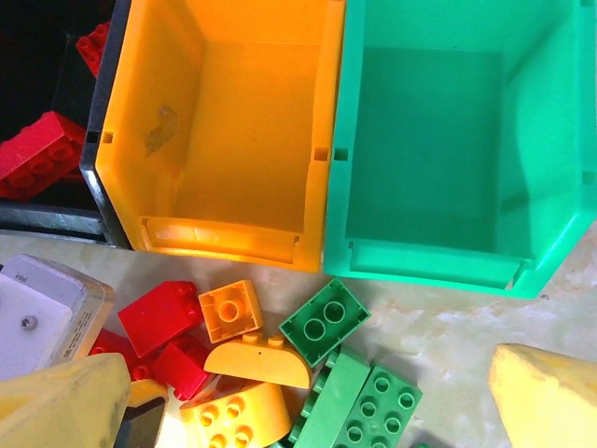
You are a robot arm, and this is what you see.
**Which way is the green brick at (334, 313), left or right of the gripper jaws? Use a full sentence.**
With the gripper as reference, the green brick at (334, 313) sits to the right.

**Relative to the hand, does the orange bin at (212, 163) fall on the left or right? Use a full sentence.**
To grasp the orange bin at (212, 163), the jaws have to slide left.

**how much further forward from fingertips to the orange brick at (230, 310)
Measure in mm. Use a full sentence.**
Measured along the approach axis, the fingertips are short of the orange brick at (230, 310) by 121mm.

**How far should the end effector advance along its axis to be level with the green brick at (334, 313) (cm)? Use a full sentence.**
The axial distance from the jaws to the green brick at (334, 313) is 11.3cm.

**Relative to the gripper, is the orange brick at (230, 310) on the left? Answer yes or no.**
Yes

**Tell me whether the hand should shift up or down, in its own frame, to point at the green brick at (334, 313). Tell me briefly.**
Shift down.

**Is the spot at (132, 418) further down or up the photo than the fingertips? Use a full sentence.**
The spot at (132, 418) is further down in the photo.

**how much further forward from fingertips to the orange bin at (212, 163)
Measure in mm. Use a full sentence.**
The approach depth from the fingertips to the orange bin at (212, 163) is about 189mm.

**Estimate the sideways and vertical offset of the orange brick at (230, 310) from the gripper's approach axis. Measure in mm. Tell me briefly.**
You'd move 47mm left and 77mm down.

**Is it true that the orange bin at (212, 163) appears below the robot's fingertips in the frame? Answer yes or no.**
No.

